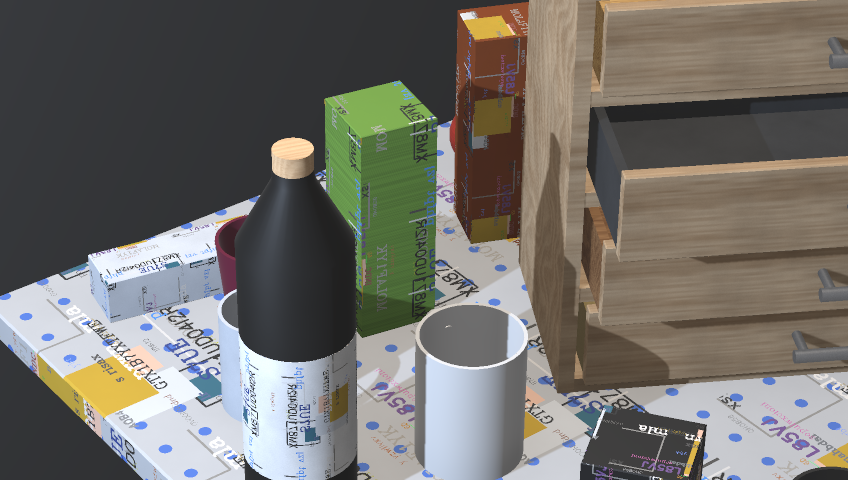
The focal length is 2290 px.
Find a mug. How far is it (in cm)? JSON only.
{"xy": [470, 401], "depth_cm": 175.3}
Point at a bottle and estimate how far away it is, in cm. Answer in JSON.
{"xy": [297, 327], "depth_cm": 165.3}
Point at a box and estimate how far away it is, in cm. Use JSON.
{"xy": [386, 200], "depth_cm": 189.0}
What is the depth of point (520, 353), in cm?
175.3
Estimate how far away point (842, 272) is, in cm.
179.5
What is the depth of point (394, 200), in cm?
189.4
